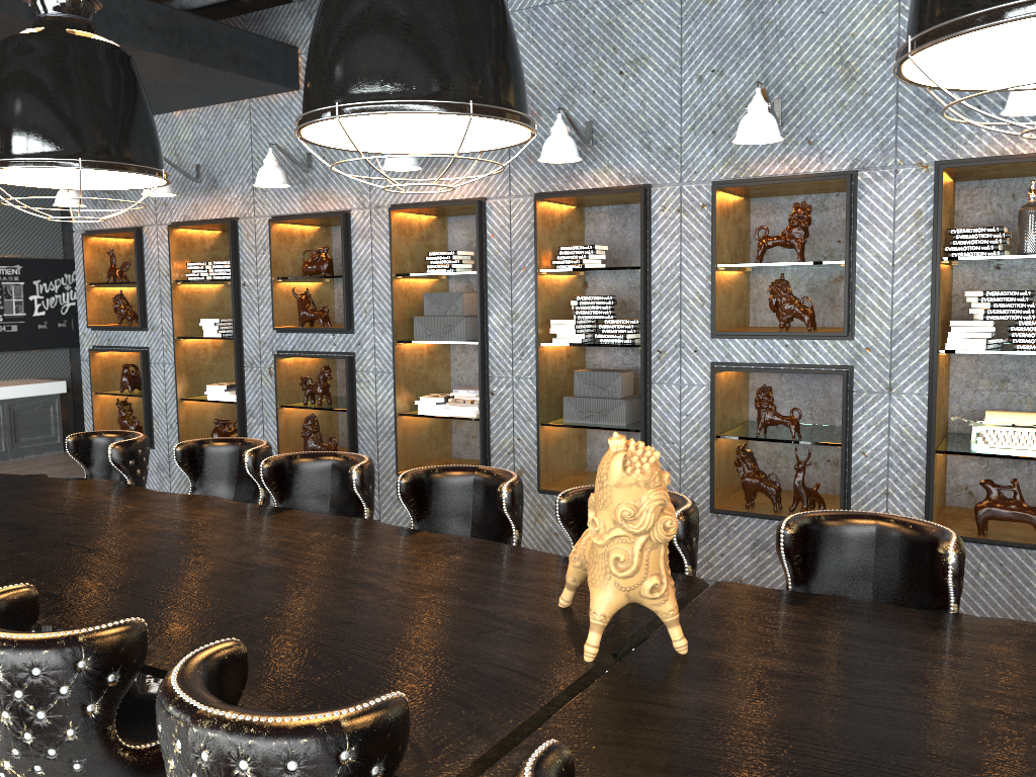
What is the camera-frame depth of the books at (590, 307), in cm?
547.1
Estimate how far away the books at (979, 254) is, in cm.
439.0
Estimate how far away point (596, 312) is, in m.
5.422
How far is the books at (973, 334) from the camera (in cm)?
441.2
